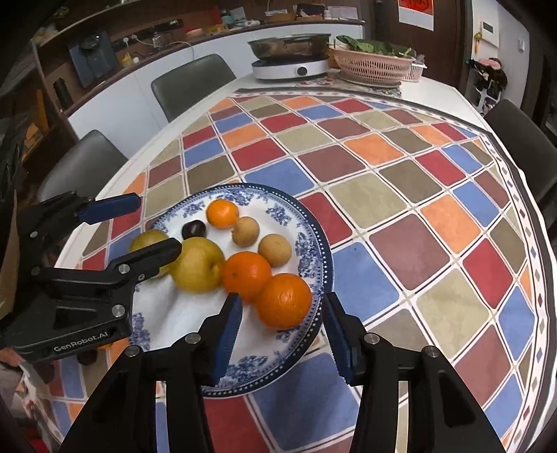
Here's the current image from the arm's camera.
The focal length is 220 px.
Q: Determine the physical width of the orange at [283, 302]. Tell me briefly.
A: I'd estimate 33 mm.
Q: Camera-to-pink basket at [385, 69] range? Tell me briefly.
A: Roughly 355 mm from the viewpoint.
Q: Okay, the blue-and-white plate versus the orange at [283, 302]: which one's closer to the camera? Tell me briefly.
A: The orange is closer to the camera.
